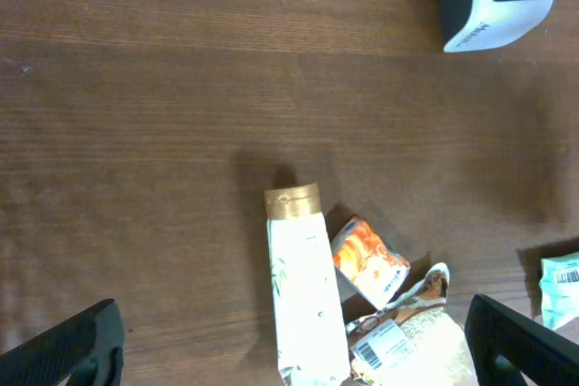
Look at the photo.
Pushing the white scanner from its right side in the image, would it travel toward the middle or the edge of the photo?
The middle
In the camera image, is it false that the gold cap at <292, 203> isn't on the white scanner's right?
No
